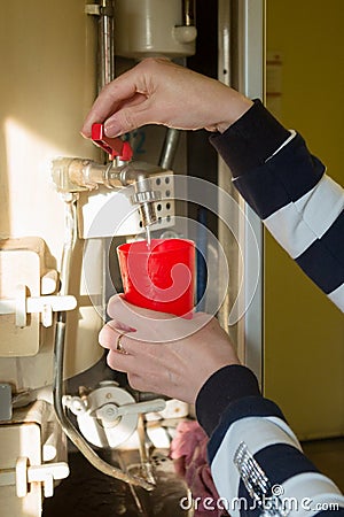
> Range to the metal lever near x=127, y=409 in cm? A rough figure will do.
~149 cm
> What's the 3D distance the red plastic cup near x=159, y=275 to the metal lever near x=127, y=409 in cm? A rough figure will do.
~35 cm
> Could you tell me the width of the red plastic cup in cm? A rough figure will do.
~8 cm
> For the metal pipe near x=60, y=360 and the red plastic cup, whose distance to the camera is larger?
The metal pipe
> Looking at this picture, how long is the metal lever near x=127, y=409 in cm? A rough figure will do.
~9 cm
